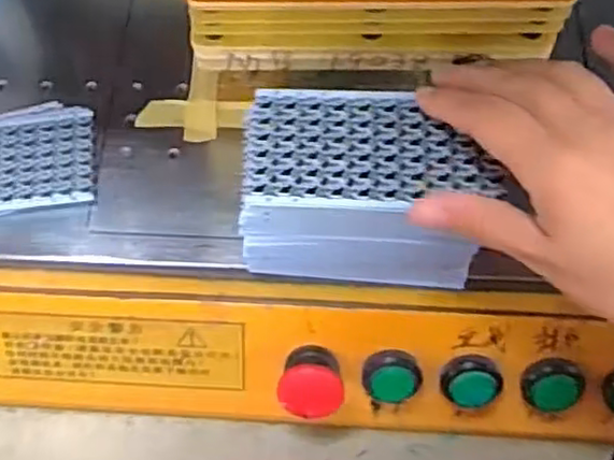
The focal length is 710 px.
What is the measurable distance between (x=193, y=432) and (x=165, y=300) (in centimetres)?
9.9

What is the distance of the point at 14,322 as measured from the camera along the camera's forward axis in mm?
391

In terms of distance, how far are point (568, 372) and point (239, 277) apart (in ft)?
0.601

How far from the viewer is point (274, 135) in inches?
13.38

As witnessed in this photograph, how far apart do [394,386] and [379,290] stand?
5.4 cm

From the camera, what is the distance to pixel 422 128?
34.5cm

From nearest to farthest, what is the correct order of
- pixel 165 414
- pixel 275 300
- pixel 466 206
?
1. pixel 466 206
2. pixel 275 300
3. pixel 165 414

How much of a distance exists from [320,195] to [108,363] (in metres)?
0.173

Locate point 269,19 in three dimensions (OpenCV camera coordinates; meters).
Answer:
(-0.021, -0.113, 0.388)

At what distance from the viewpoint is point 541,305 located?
0.385 meters

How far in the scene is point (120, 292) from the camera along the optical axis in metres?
0.388

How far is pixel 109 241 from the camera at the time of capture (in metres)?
0.401

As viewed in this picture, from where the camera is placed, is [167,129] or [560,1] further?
[167,129]

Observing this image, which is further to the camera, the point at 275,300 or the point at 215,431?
the point at 215,431

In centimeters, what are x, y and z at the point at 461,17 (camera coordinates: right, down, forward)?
(8.0, -11.1, 39.2)

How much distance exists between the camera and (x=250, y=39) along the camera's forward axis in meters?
0.399

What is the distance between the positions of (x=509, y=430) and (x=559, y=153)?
199mm

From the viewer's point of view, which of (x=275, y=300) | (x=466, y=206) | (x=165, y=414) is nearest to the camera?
(x=466, y=206)

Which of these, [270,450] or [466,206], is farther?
[270,450]

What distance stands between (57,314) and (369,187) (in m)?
0.189

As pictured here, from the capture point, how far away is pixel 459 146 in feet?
1.120

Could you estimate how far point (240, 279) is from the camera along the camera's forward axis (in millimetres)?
395

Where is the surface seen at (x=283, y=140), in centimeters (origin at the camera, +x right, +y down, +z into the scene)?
(-1.2, -4.2, 33.9)
